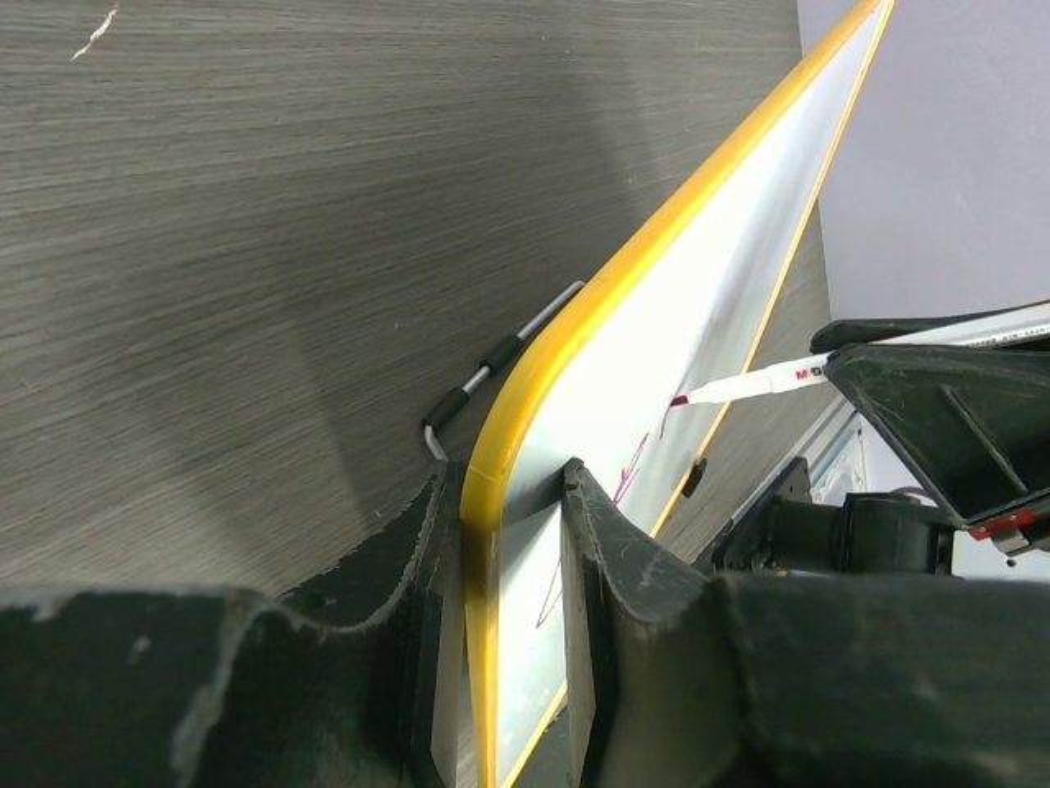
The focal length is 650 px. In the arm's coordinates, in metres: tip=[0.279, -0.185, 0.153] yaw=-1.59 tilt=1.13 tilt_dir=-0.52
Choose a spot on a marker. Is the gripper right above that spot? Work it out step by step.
Marker: at (1026, 324)
Where the gripper would land: (253, 455)
Gap right in the picture ≈ 0.152 m
Gap up in the picture ≈ 0.044 m
Picture right, in the arm's axes = (cos(yaw), sin(yaw)) = (cos(-1.59), sin(-1.59)) = (-0.019, -1.000)
Picture up, in the arm's axes = (-sin(yaw), cos(yaw)) = (1.000, -0.019)
Move = gap right × picture right + gap up × picture up = 0.152 × (-0.019, -1.000) + 0.044 × (1.000, -0.019) = (0.041, -0.153) m
Target = tip + move = (0.279, -0.185) + (0.041, -0.153) = (0.320, -0.338) m
Distance to move = √(0.041² + (-0.153)²) = 0.158 m
Lined up (within 0.02 m)? 0.158 ≥ 0.02, so no
